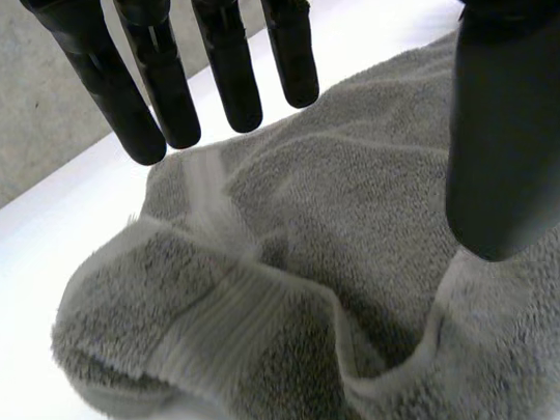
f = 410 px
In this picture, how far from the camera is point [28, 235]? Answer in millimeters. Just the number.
530
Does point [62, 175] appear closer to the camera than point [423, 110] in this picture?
no
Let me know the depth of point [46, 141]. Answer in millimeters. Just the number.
670
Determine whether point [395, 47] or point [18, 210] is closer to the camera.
point [395, 47]
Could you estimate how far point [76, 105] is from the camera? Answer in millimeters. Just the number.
676
